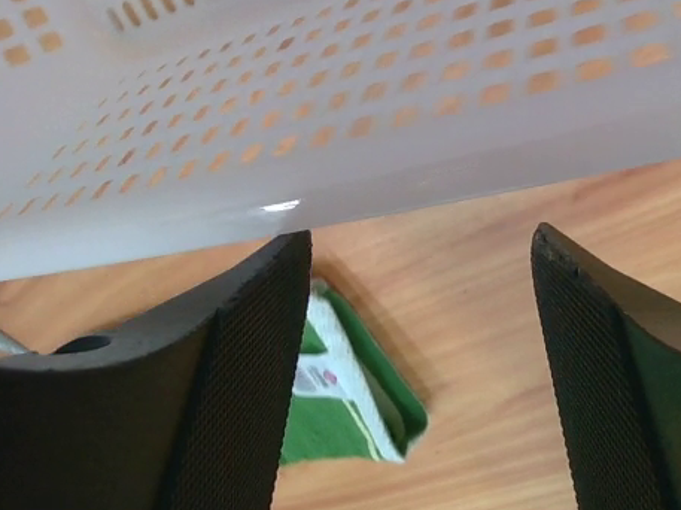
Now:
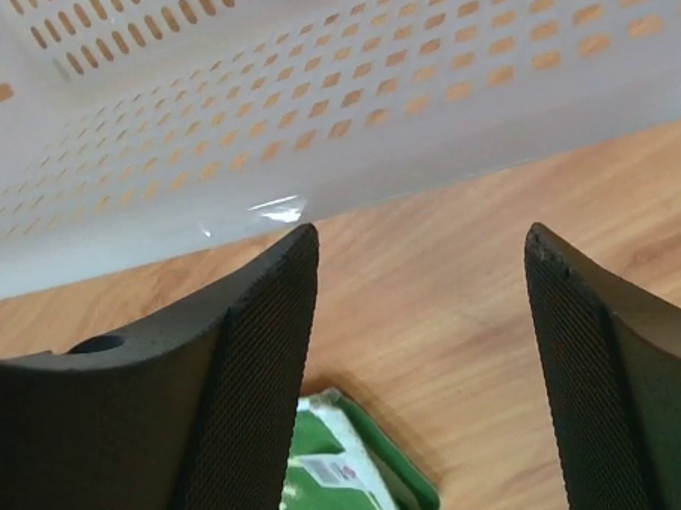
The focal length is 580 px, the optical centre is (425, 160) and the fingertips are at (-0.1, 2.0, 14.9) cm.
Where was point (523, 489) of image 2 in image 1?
[523, 412]
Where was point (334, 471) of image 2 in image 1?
[312, 377]
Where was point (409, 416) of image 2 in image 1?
[403, 318]
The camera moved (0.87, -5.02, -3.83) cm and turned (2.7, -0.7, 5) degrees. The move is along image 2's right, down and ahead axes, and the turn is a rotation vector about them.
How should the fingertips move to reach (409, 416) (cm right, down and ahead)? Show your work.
Match in image 1: (403, 318)
Lens distortion: small
Without the rotation = (403, 318) rotated by (-2.7, 0.7, -5) degrees = (425, 349)
Disparity in y = 349 − 416 = -67 px
Pixels from centre = 349 − 160 = 189 px
Depth = (focal length × move down − pixels from centre × move ahead) ÷ disparity = (580 × (-5.02) − 189 × (-3.83)) ÷ (-67) = (-2911.6 − (-723.87)) ÷ (-67) = -2187.73 ÷ (-67) = 32.7 cm
Right of the camera ≈ -0.9 cm
Down from the camera ≈ 14.6 cm
Offset = (right, down, depth) − fingertips = (-0.9, 14.6, 32.7) − (-0.1, 2.0, 14.9) = (-0.8, 12.6, 17.8) cm
If I closed now, would that point be between the fingertips? no
